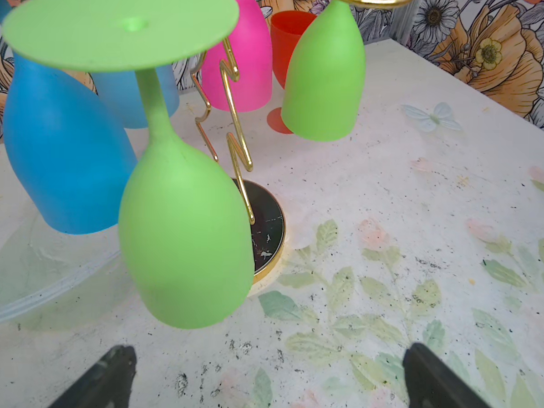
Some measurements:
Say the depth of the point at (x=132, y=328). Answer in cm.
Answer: 33.8 cm
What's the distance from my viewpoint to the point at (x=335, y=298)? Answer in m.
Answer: 0.371 m
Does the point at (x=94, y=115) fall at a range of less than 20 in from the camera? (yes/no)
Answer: yes
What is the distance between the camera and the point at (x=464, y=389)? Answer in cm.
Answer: 7.9 cm
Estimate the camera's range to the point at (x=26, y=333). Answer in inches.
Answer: 13.0 in
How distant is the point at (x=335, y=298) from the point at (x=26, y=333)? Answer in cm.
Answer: 33.9 cm
